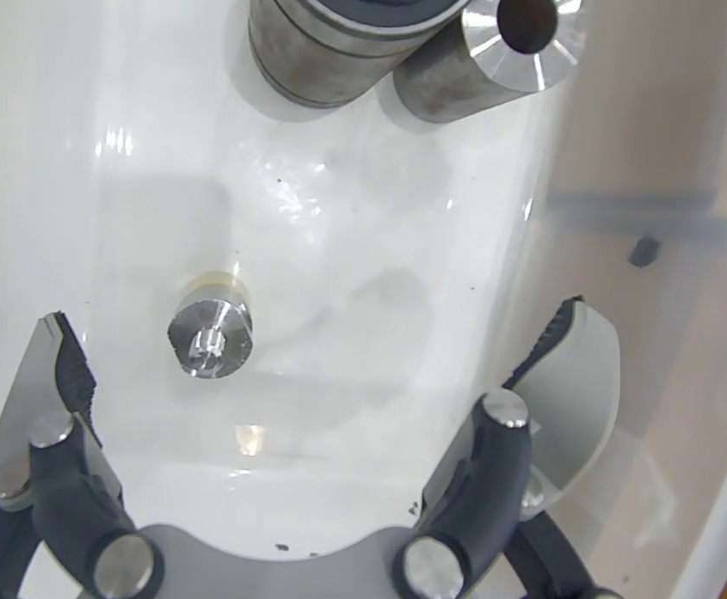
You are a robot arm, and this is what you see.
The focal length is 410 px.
How far away does point x=378, y=310 sit from the point where this was shot in mm? Leave out the unit. -> 178
Estimate depth: the bolt located at x=209, y=340. I need it in mm. Leave out the unit. -> 108
Estimate how far from the lens point x=469, y=229 is. I need it in mm. Leave out the unit. -> 180
